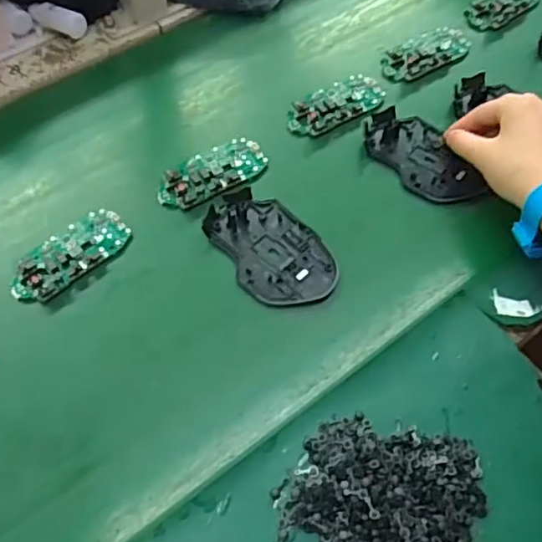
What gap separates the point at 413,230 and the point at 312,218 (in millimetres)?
82

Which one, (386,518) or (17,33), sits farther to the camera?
(17,33)

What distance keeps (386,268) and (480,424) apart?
0.133m

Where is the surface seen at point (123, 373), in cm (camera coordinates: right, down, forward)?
(-10.6, 7.4, 43.2)

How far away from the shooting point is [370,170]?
0.527 m

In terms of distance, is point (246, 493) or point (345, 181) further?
point (345, 181)

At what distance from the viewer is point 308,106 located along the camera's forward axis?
55.1 cm

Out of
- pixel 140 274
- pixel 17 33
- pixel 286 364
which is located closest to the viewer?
pixel 286 364

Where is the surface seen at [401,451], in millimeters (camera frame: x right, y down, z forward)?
(83, 115, 382)

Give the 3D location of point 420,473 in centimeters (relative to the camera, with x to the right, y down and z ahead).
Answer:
(9.2, 12.5, 37.0)

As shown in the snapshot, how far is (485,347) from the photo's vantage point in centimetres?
43.2

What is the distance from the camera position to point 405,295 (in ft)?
1.485

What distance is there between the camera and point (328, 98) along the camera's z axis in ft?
1.850

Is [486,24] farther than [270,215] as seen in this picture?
Yes

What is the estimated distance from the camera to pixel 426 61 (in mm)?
587

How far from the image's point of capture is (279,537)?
359 millimetres

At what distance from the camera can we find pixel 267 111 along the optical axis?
0.568 metres

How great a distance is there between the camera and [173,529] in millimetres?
362

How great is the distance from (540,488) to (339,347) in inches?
6.16

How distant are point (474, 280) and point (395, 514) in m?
0.189

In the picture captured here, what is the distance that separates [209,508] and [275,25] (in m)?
0.495

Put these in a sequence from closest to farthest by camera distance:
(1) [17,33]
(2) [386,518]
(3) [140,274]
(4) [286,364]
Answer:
1. (2) [386,518]
2. (4) [286,364]
3. (3) [140,274]
4. (1) [17,33]

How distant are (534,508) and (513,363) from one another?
0.098 meters
